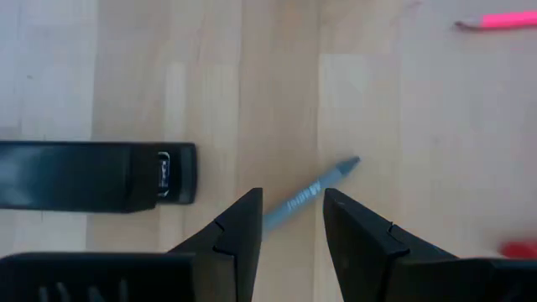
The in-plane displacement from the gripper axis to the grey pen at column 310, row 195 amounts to 0.013 m to the right and 0.022 m down.
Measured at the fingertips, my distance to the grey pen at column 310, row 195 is 0.052 m.
